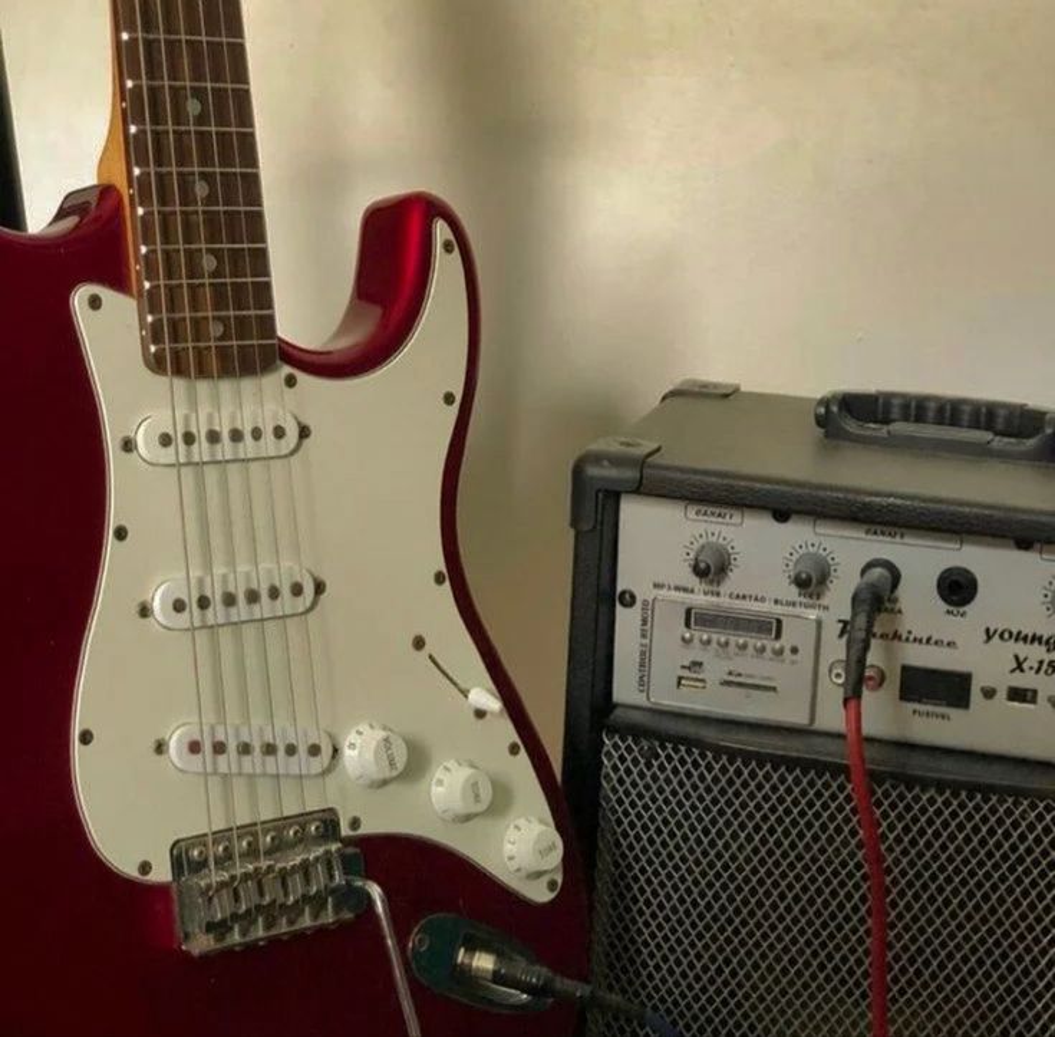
Camera-to-guitar pickup at (217, 435) range in centimeters?
Answer: Approximately 91.3 cm.
Taking depth into account, what's the distance between the guitar pickup at (217, 435) and the fret wire at (193, 129) in centimeters?
Answer: Approximately 13.3 cm.
If you stretched a string from the guitar bridge at (264, 882) straight to the cable plug connector at (866, 619), how long would it be in centimeters?
Answer: Approximately 28.8 cm.
I'd like the distance from the camera to the cable plug connector at (866, 619). Give it in centimeters.
Answer: Approximately 90.4 cm.
Camera distance of the fret wire at (193, 129) in centimeters?
Answer: Approximately 90.8 cm.
